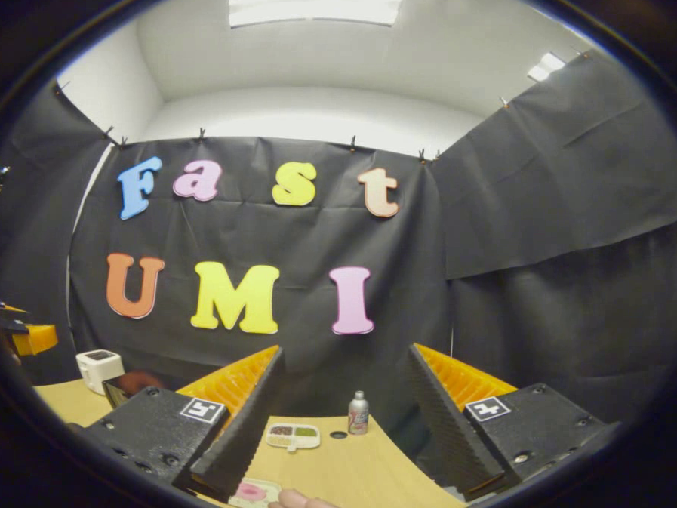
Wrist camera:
How far does the camera sit from the surface at column 356, row 266?
Options: 5605 mm | 1717 mm | 951 mm | 3103 mm
951 mm
I'm trying to tell which is farther from the camera, the surface at column 284, row 339 or the surface at column 360, row 244.
Options: the surface at column 284, row 339 | the surface at column 360, row 244
the surface at column 360, row 244
Check whether the distance from the camera to the surface at column 260, row 323 is below 600 mm.
Options: Yes | No
No
I need to know which is nearer the camera, the surface at column 275, row 102 or the surface at column 202, row 303.
Options: the surface at column 275, row 102 | the surface at column 202, row 303
the surface at column 202, row 303
What's the distance from my viewpoint to the surface at column 311, row 104?
Options: 2365 mm | 943 mm | 1493 mm
1493 mm
How much is the distance from the surface at column 284, row 339 to the surface at column 202, row 303?
Options: 766 mm | 1663 mm | 353 mm | 3608 mm
353 mm
